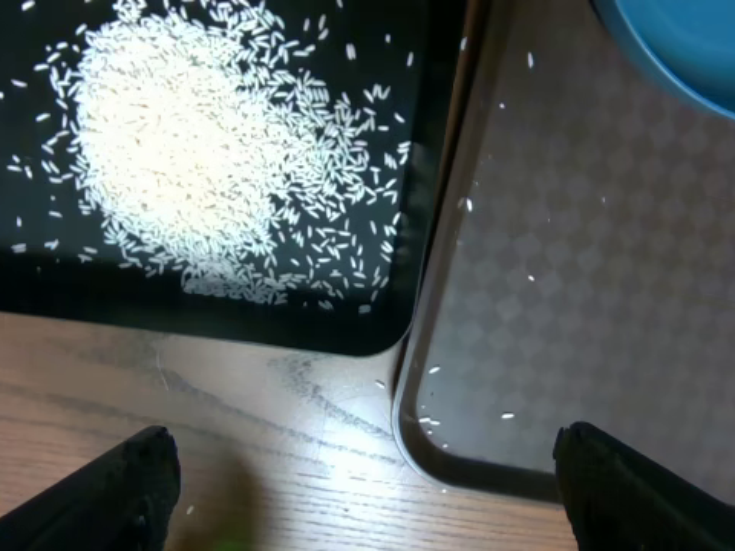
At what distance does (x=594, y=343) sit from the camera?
277 millimetres

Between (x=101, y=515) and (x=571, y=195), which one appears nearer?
(x=101, y=515)

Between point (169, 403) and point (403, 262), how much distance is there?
0.153 meters

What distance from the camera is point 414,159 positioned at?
0.829ft

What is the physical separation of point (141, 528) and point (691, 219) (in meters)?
0.287

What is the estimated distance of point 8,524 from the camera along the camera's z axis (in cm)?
6.0

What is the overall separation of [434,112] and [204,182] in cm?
12.0

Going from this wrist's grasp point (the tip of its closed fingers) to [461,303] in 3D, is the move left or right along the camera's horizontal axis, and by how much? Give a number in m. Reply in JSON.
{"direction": "right", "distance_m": 0.053}

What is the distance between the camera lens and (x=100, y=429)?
27.9 cm

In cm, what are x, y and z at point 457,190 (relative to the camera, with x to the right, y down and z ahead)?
(4.6, -4.4, 25.6)

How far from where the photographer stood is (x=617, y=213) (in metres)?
0.262

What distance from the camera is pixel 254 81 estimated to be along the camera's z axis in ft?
0.791

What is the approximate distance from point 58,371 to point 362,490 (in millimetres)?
184

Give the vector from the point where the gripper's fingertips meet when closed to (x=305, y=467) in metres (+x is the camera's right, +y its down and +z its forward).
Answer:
(-0.034, 0.078, 0.194)

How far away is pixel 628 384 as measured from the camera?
0.929 feet

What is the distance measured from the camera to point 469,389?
28.0 centimetres

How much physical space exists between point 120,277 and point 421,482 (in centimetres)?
20.6

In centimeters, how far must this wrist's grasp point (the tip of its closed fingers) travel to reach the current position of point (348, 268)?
17.2

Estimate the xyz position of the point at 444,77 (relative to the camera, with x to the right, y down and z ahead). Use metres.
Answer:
(0.037, -0.096, 0.240)

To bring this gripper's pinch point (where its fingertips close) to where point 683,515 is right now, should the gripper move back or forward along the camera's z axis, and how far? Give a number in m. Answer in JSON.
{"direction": "back", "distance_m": 0.035}

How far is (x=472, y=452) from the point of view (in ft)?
0.947

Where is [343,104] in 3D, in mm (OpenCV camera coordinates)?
(-12, -84, 245)

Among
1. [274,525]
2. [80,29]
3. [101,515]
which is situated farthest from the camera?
[274,525]

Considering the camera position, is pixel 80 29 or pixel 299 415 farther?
pixel 299 415

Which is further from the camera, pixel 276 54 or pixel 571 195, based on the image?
pixel 571 195

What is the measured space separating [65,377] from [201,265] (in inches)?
4.01

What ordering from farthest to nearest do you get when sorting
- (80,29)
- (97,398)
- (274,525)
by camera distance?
1. (274,525)
2. (97,398)
3. (80,29)
